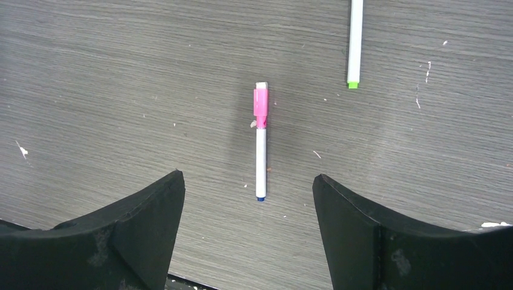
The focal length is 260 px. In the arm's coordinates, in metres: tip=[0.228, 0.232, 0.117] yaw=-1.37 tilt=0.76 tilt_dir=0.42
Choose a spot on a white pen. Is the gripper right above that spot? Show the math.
White pen: at (355, 80)
Going straight down, the gripper lands at: (271, 152)
Gap right in the image: about 0.072 m
Gap up in the image: about 0.066 m
Image right, in the arm's axes = (cos(yaw), sin(yaw)) = (cos(-1.37), sin(-1.37)) = (0.199, -0.980)
Image up, in the arm's axes = (-sin(yaw), cos(yaw)) = (0.980, 0.199)
Move = gap right * image right + gap up * image up = 0.072 * (0.199, -0.980) + 0.066 * (0.980, 0.199) = (0.079, -0.057) m
Target = tip + move = (0.228, 0.232) + (0.079, -0.057) = (0.307, 0.175) m
Length of the move = sqrt(0.079^2 + (-0.057)^2) = 0.097 m
Lined up (within 0.02 m)? 0.097 >= 0.02, so no
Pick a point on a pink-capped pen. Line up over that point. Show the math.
Pink-capped pen: at (261, 93)
Going straight down, the gripper lands at: (271, 152)
Gap right in the image: about -0.008 m
Gap up in the image: about 0.055 m
Image right, in the arm's axes = (cos(yaw), sin(yaw)) = (cos(-1.37), sin(-1.37)) = (0.199, -0.980)
Image up, in the arm's axes = (-sin(yaw), cos(yaw)) = (0.980, 0.199)
Move = gap right * image right + gap up * image up = -0.008 * (0.199, -0.980) + 0.055 * (0.980, 0.199) = (0.052, 0.019) m
Target = tip + move = (0.228, 0.232) + (0.052, 0.019) = (0.280, 0.251) m
Length of the move = sqrt(0.052^2 + 0.019^2) = 0.055 m
Lined up already (within 0.02 m)? 0.055 >= 0.02, so no
